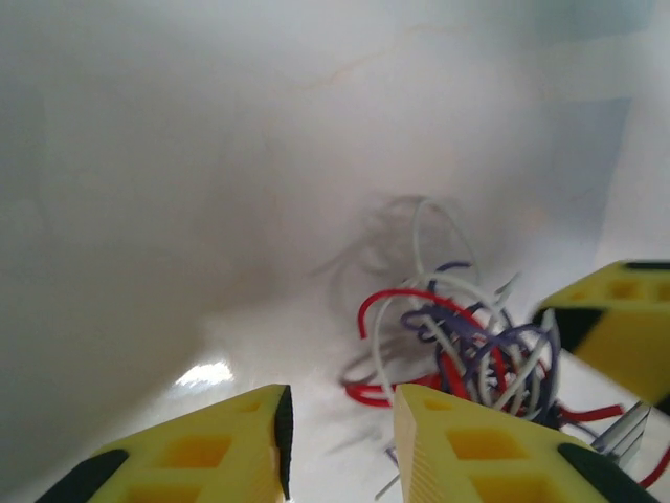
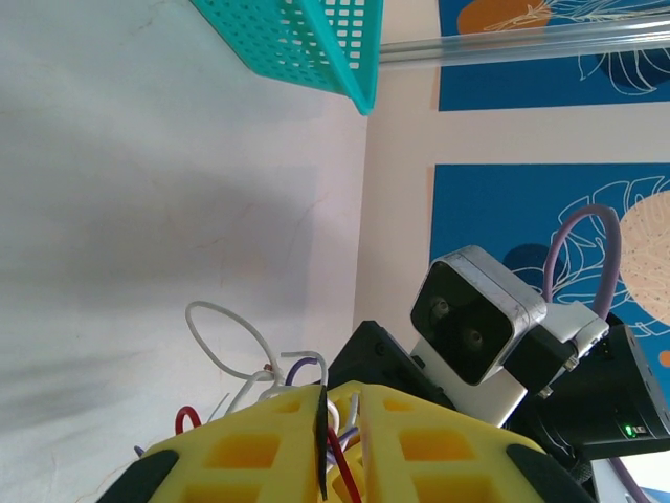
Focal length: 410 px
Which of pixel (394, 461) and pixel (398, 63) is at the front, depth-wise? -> pixel (394, 461)
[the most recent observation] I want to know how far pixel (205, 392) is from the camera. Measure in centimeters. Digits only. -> 32.2
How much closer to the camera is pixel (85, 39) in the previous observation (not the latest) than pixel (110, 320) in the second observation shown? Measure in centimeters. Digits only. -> 15.9
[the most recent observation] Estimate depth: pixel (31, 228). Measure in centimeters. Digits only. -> 18.6
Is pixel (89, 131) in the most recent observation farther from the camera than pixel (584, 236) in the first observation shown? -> No.
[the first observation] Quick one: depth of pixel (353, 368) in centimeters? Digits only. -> 13.9
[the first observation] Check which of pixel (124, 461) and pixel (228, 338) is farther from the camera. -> pixel (228, 338)
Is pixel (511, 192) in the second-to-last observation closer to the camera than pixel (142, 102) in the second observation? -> Yes.
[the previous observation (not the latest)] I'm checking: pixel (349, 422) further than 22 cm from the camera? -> No.
